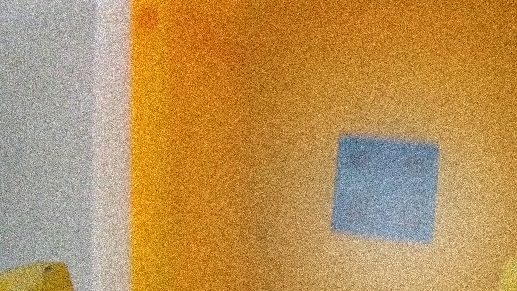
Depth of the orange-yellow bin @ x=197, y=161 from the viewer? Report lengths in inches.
6.0 inches
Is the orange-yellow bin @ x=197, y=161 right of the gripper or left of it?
left
